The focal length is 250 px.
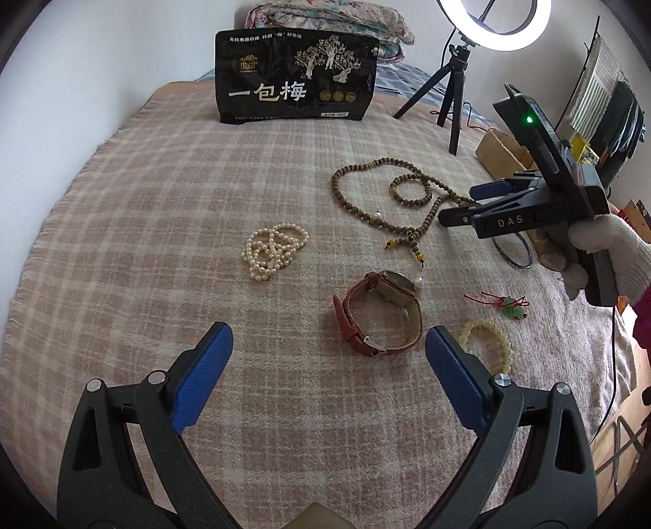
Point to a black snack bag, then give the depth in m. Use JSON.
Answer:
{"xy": [295, 77], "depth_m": 0.289}

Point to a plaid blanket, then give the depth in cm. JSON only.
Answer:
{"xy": [143, 212], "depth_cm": 19.2}

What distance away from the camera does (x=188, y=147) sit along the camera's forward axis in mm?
261

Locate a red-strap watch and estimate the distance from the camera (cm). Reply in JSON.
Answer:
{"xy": [383, 313], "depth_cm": 17.6}

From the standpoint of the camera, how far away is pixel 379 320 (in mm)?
173

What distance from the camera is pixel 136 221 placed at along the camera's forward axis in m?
0.185

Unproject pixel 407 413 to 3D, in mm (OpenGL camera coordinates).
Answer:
(54, -103, -136)

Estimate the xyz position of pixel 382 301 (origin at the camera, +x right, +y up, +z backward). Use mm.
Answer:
(41, -33, -181)

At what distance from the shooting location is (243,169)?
0.806ft

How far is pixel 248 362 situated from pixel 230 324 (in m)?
0.029

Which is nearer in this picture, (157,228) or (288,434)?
(288,434)

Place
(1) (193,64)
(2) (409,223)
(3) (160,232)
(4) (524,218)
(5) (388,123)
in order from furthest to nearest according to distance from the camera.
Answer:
(1) (193,64)
(5) (388,123)
(2) (409,223)
(3) (160,232)
(4) (524,218)

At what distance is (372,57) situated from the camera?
28.4 cm

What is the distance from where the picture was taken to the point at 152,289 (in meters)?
0.156

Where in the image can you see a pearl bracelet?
(275, 250)

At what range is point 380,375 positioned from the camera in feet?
0.493

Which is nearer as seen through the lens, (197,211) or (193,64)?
(197,211)

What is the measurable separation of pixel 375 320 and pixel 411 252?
2.94 inches

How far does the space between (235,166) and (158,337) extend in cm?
18.9

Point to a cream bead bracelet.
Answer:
[486,342]

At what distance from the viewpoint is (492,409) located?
2.18 inches

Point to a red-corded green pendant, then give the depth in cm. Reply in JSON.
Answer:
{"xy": [509, 305], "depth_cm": 19.3}

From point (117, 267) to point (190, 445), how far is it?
0.151 meters
